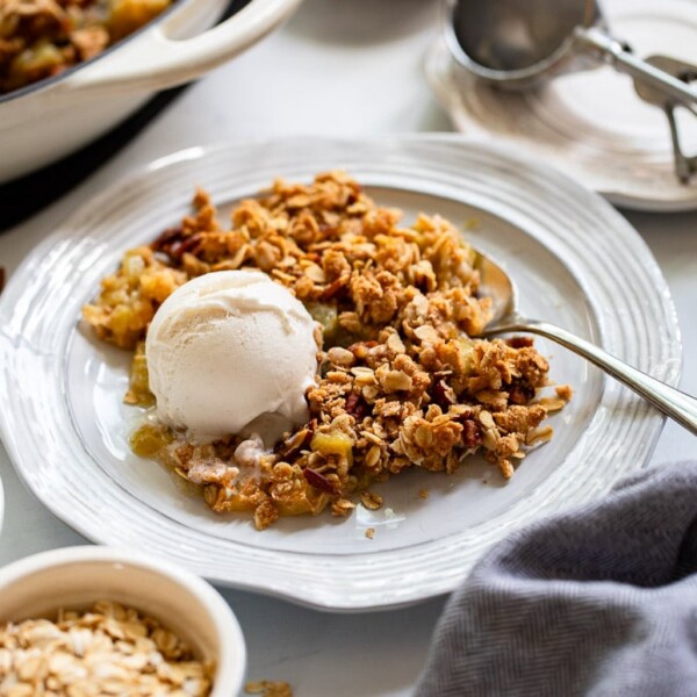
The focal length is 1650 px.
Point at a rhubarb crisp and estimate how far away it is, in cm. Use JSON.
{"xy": [363, 350], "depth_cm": 53.7}
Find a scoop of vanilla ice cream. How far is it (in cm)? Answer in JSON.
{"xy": [231, 354], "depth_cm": 52.4}
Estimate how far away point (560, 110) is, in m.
0.666
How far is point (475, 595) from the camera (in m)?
0.453
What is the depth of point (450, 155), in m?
0.616
